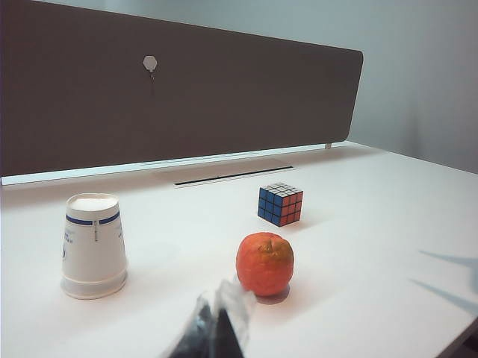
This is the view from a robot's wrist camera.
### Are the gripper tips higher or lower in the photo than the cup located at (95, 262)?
Lower

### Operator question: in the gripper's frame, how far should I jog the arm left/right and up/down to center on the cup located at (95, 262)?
Left 15.9cm, then down 18.4cm

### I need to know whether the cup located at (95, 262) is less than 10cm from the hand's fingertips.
No

